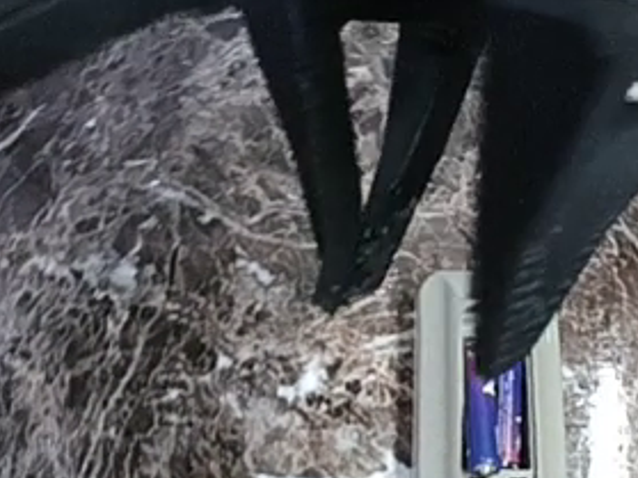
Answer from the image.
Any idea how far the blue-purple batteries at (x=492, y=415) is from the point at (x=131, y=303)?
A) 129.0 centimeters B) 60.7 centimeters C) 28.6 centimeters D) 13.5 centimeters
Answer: D
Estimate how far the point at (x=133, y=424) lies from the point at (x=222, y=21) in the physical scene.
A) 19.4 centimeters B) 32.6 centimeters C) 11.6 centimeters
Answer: A
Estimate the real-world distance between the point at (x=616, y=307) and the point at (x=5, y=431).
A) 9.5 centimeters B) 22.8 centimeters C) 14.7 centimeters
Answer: B
